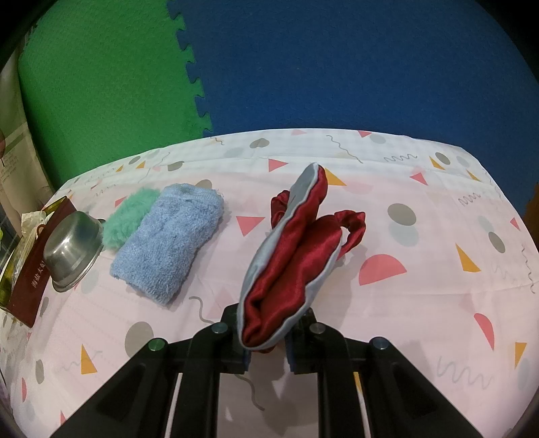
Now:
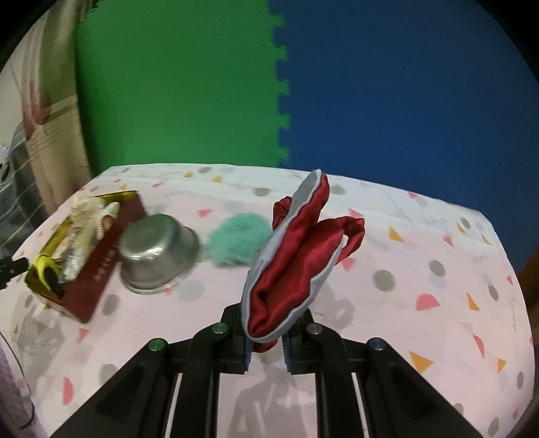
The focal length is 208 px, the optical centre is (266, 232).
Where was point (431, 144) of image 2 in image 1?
[375, 70]
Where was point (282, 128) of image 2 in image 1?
[198, 96]
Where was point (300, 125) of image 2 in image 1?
[214, 87]
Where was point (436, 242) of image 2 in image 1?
[399, 181]
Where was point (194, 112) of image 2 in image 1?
[118, 107]
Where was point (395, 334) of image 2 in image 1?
hidden
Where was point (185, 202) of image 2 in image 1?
[108, 196]
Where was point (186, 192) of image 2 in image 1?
[112, 186]
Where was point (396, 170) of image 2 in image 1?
[337, 108]
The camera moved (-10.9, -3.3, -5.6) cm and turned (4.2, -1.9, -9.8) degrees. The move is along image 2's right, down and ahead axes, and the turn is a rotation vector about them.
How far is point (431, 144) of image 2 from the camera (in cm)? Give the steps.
In image 1: (375, 70)
Lens distortion: too large to triangulate
Depth ~ 28.9 cm
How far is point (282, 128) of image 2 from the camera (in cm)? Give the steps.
In image 1: (198, 96)
Lens distortion: too large to triangulate
Depth ~ 39.2 cm
